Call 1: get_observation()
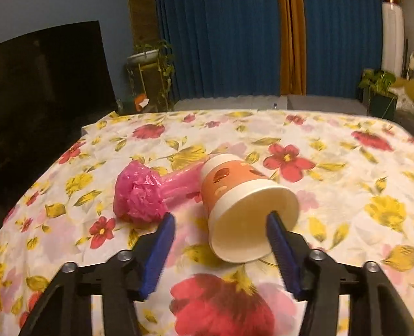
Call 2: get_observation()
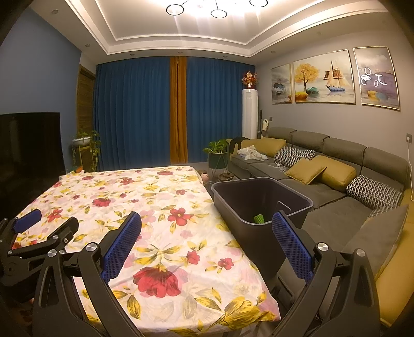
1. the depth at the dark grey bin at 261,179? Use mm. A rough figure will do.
527 millimeters.
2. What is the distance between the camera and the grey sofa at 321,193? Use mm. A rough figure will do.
1231 millimeters.
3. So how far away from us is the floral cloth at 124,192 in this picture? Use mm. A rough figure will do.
536 millimeters.
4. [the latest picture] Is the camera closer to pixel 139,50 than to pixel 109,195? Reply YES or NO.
NO.
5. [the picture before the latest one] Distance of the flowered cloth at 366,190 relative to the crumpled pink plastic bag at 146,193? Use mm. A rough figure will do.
245 millimeters.
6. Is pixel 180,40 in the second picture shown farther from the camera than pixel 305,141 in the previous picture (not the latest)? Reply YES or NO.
YES.
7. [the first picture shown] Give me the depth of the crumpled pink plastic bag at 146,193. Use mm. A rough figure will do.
175 millimeters.
